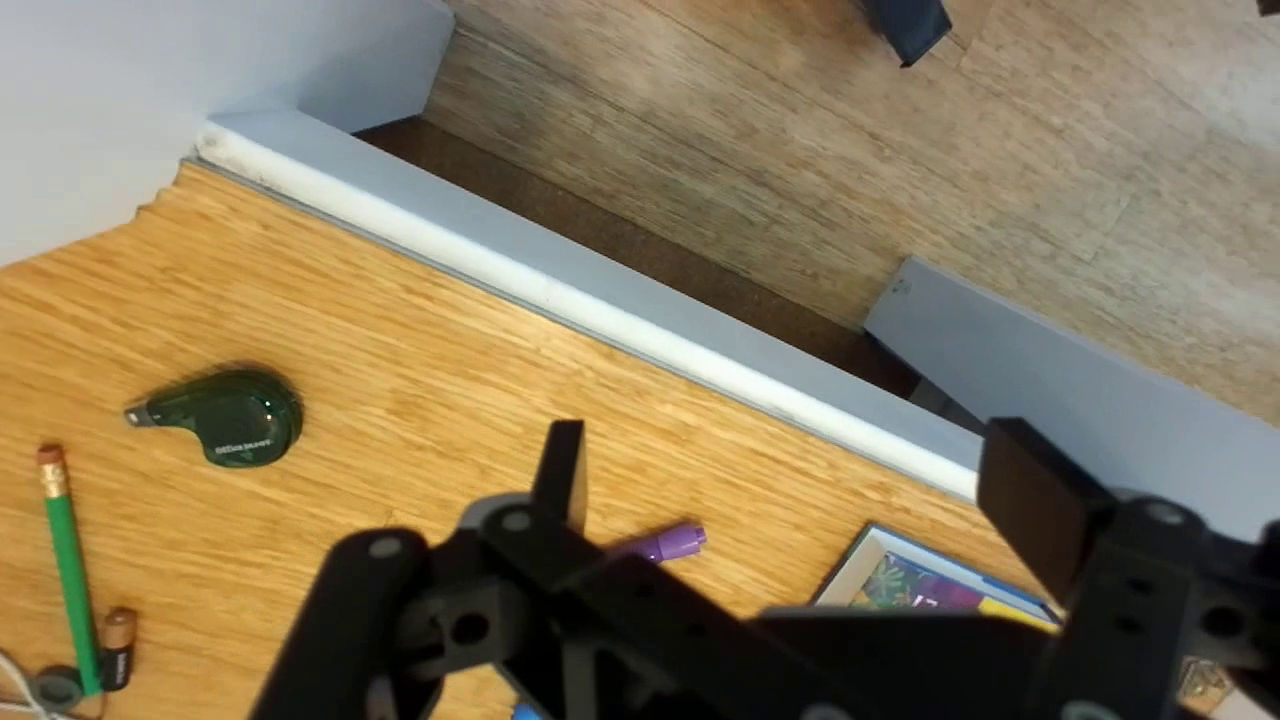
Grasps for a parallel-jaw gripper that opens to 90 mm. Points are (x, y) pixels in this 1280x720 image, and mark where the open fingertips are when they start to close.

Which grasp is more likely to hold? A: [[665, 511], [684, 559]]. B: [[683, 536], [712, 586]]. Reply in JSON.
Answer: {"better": "A", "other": "finger_hits_object"}

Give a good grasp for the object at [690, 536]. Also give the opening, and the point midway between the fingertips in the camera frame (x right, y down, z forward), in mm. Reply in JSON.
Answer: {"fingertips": [[675, 498], [686, 567]], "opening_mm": 51, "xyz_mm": [21, 101, 441]}

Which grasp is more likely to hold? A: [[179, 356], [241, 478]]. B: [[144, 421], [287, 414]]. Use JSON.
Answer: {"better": "A", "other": "too_narrow"}

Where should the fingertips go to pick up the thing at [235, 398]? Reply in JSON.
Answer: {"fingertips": [[193, 355], [237, 475]]}

